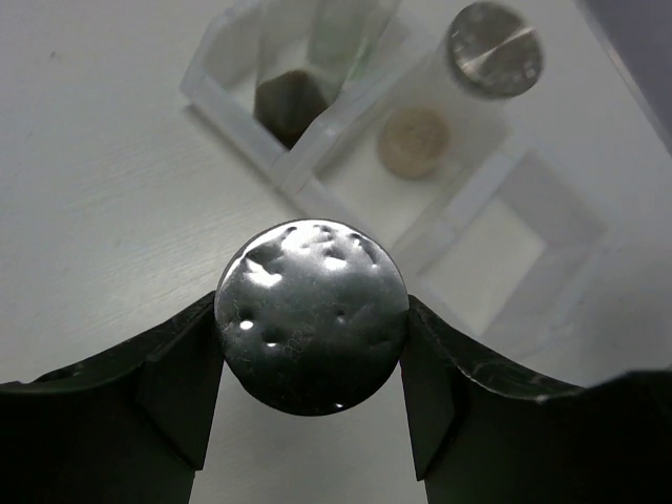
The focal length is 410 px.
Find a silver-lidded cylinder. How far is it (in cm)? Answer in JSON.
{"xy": [312, 315], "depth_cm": 12.1}
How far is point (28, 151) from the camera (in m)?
0.337
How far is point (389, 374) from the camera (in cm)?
12.6
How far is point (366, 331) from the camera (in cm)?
12.2
